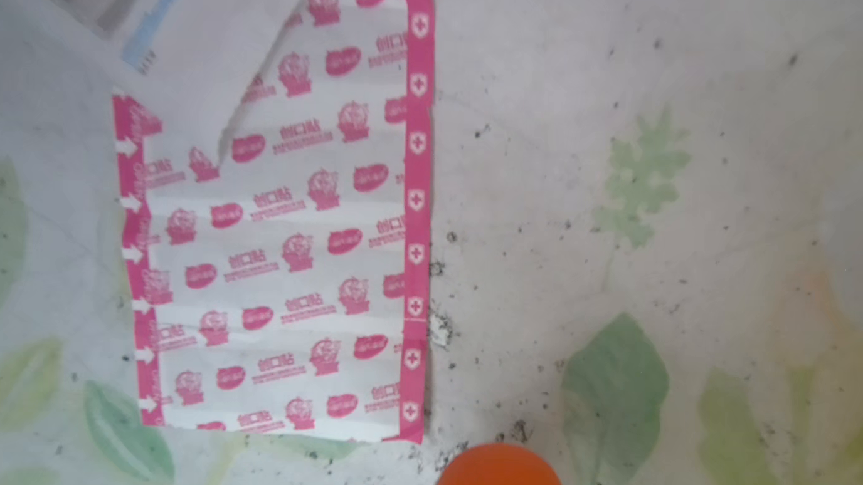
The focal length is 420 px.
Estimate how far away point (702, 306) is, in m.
0.12
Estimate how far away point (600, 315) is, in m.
0.12
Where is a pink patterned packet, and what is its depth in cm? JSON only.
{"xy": [276, 240], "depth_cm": 11.7}
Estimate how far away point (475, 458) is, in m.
0.08
